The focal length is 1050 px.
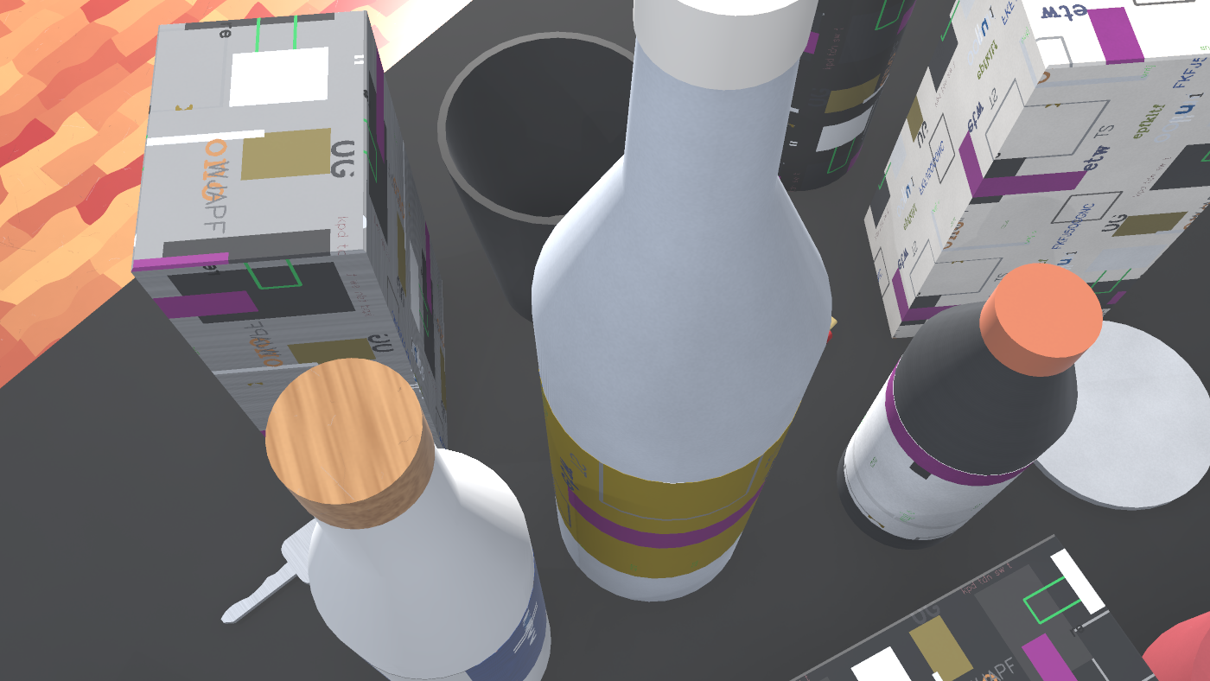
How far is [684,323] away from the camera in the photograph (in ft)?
0.746

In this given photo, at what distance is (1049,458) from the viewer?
1.443 ft

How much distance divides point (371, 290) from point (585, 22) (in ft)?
0.953

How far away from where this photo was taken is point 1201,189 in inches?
14.81

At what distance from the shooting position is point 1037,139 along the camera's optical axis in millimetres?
338

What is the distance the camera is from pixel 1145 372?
457 millimetres

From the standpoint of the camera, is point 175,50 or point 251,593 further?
point 251,593

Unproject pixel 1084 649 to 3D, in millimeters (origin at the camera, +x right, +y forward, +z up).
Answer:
(147, 323, -95)

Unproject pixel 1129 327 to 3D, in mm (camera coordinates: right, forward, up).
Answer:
(232, 467, 6)

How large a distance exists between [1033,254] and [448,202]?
25.9cm

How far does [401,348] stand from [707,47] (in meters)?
0.202

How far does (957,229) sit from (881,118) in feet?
0.499

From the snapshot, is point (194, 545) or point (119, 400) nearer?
point (194, 545)

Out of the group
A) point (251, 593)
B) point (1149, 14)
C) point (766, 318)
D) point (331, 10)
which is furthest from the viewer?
point (331, 10)

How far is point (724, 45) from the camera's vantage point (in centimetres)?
16.2

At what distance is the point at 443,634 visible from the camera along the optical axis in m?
0.265

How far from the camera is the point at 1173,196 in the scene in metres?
0.379
